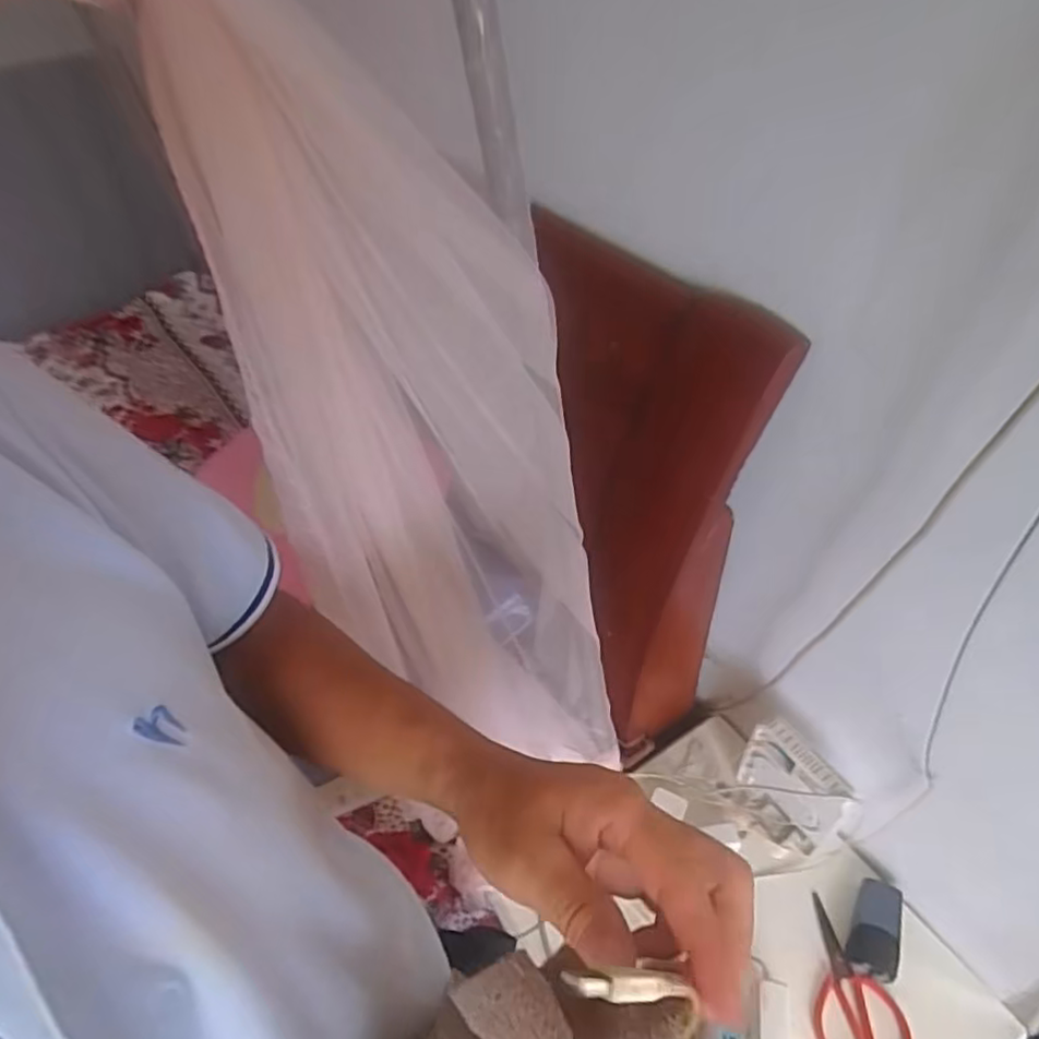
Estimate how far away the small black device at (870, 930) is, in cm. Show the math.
Edges: (887, 882), (868, 974)
Real size ~ 10.9 cm
Apparent size = sqrt((887 - 868)**2 + (974 - 882)**2) = 94 px
Focal length ~ 690 px
Depth = focal length * real size / apparent size = 690 * 10.9 / 94 = 80.0 cm
